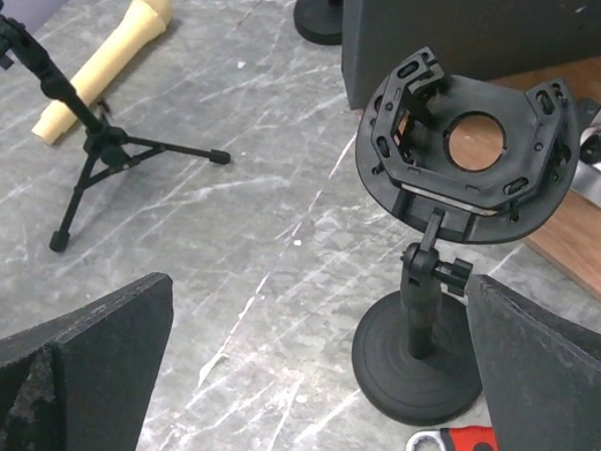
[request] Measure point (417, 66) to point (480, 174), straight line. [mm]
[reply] The distance is about 63 millimeters.
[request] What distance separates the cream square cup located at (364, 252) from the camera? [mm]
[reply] I'd need a view that shows the cream square cup, and this one doesn't.
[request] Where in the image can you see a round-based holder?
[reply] (420, 350)
